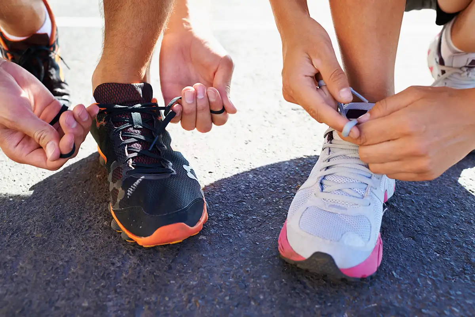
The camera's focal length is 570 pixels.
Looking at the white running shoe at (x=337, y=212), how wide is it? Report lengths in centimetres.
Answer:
Approximately 9.1 centimetres
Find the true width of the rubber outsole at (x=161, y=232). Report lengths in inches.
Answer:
Approximately 3.8 inches
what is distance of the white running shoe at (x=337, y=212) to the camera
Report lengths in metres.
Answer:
Approximately 0.572 metres
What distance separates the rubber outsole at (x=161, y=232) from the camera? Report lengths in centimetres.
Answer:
Approximately 59.1 centimetres
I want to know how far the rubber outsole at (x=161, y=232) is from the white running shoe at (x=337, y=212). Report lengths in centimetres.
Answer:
Approximately 18.3 centimetres
